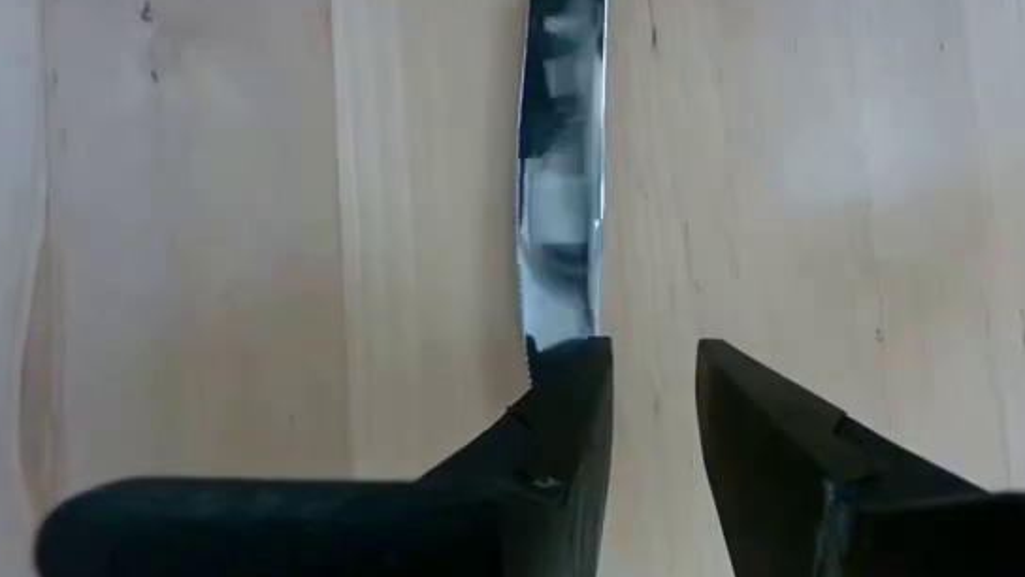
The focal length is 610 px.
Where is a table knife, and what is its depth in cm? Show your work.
Pixel: (558, 163)
Edges: (518, 132), (604, 134)
Span in pixels = sqrt((604 - 518)^2 + (134 - 132)^2) = 86 px
Real span ≈ 2.1 cm
Distance = focal length * real span / span in pixels = 610 * 2.1 / 86 = 14.9 cm
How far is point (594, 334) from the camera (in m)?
0.141
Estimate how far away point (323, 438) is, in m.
0.124
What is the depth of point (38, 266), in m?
0.111
